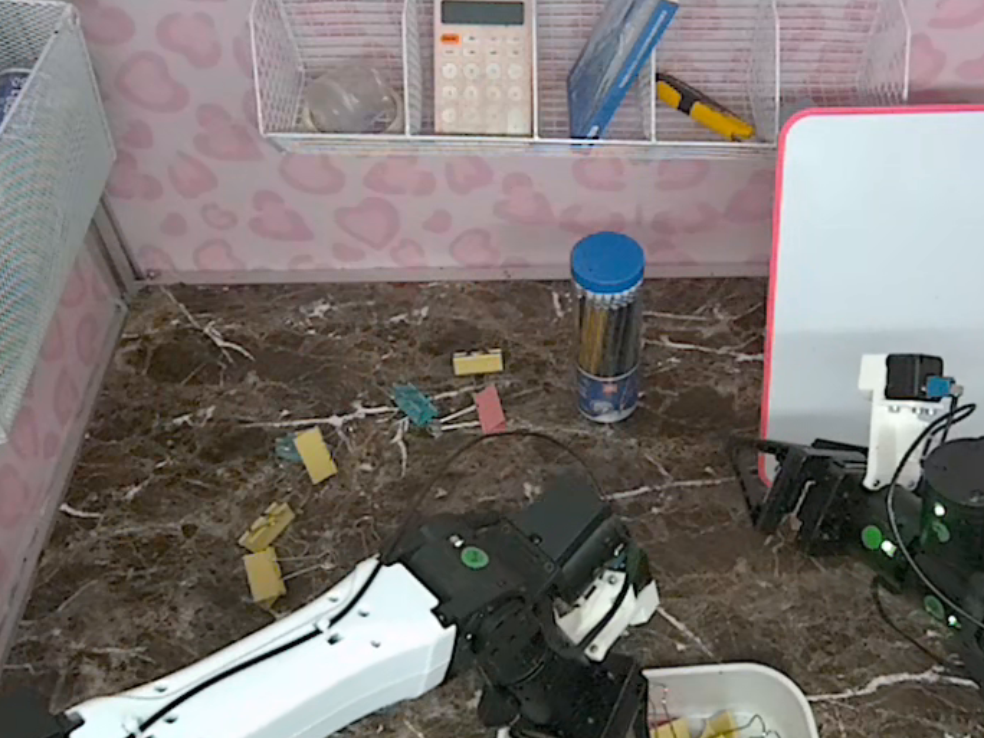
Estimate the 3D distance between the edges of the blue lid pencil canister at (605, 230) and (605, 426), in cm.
21.7
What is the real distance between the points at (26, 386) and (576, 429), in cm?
49.8
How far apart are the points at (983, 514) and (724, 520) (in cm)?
44.3
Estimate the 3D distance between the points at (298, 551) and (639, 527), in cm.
32.1
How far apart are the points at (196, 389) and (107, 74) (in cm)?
32.8
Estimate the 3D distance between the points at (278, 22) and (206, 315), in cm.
36.7
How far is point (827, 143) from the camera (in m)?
0.84
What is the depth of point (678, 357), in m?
1.16
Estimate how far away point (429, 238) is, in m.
1.23
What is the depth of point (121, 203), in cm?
120.3
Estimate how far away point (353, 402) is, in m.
1.13
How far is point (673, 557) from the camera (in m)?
1.00
